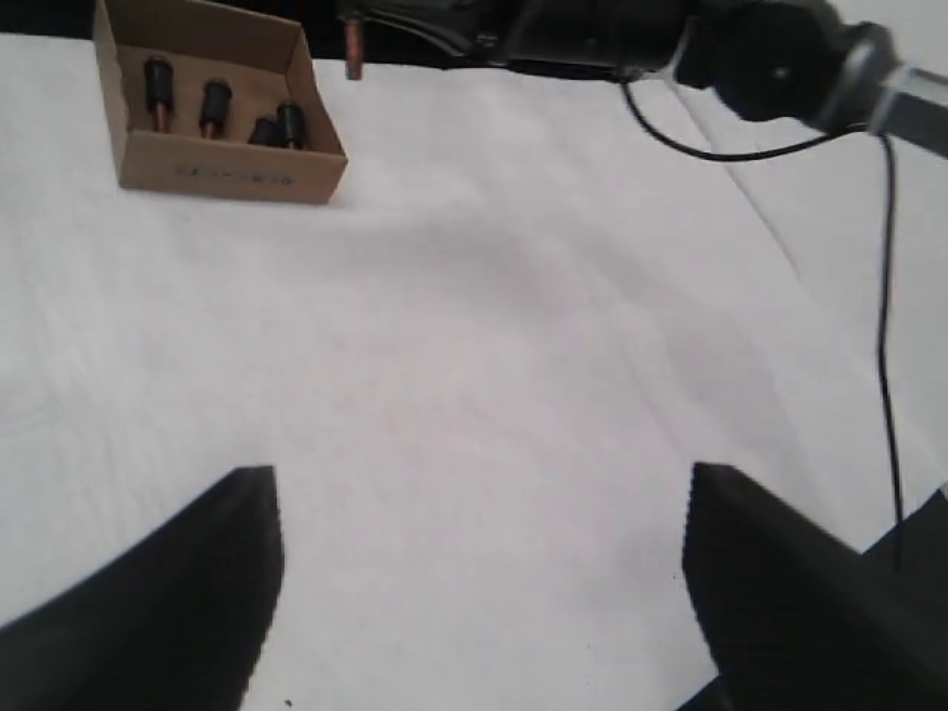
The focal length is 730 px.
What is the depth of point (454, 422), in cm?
51.1
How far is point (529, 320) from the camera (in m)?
0.604
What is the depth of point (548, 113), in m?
0.795
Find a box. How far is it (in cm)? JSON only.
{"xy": [222, 177], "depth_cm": 50.5}
